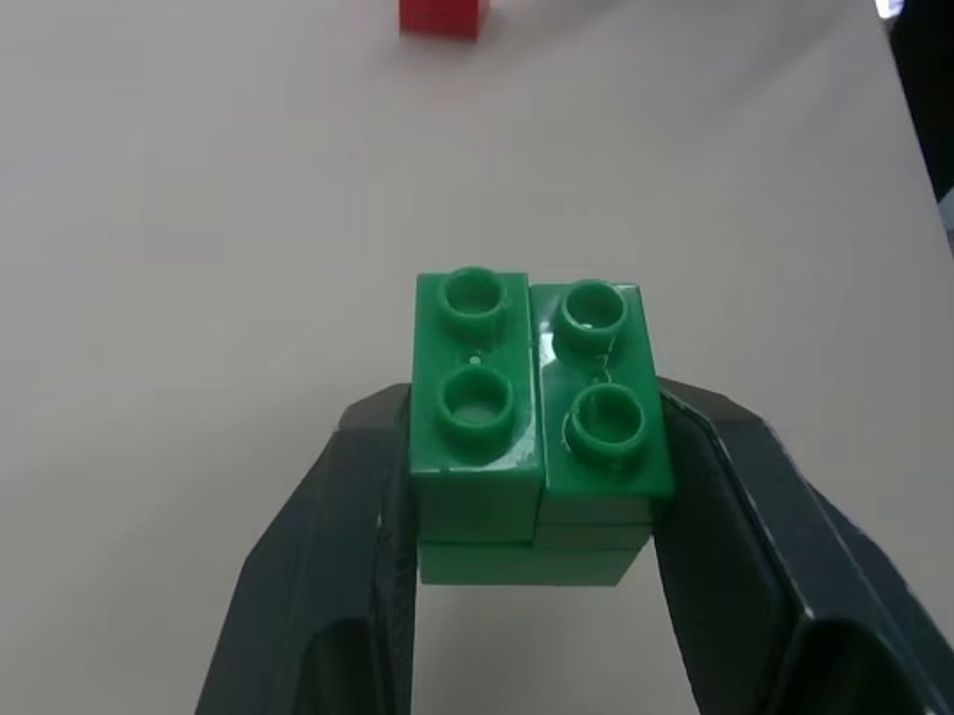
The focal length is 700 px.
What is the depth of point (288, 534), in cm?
6.7
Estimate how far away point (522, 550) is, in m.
0.09
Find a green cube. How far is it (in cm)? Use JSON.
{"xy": [476, 439], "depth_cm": 8.1}
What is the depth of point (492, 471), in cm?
8.0
